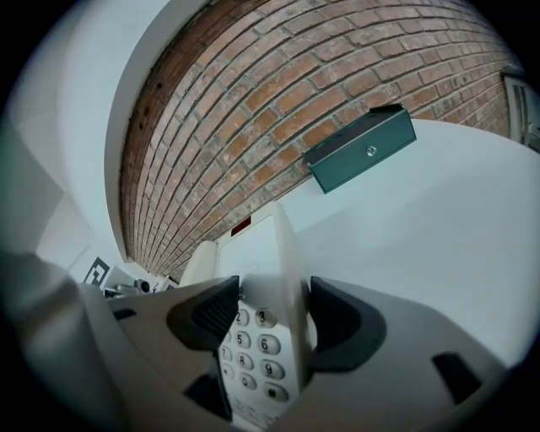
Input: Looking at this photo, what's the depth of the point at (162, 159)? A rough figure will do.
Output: 409 mm
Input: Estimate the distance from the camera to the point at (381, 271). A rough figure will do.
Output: 105 mm
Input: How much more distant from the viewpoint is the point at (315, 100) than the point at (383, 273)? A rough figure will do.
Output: 157 mm
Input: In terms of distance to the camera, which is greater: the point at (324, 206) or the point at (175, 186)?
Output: The point at (175, 186)
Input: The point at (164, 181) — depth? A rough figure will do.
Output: 473 mm
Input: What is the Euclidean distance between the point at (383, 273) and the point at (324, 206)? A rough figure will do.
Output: 166 mm
